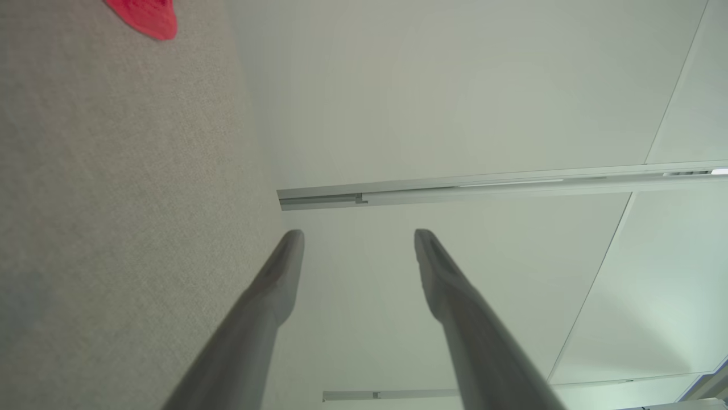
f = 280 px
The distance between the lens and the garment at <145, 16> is 15.9 cm.
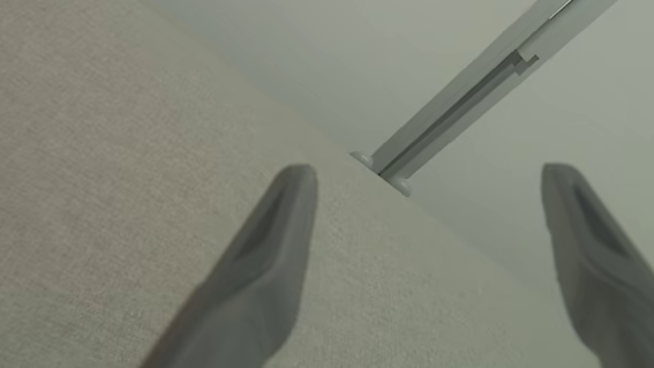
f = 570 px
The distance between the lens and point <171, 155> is 31.6 cm.
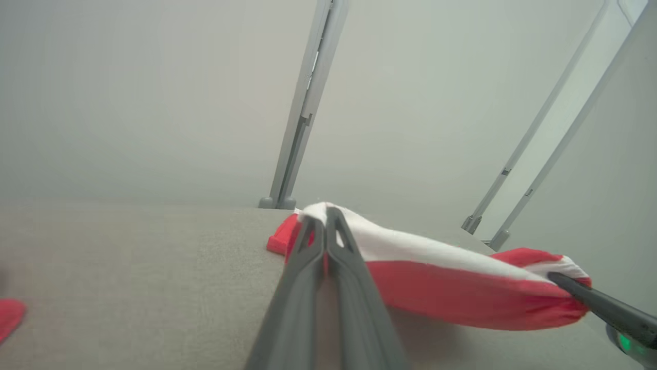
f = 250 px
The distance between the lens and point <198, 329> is 21.5 cm.
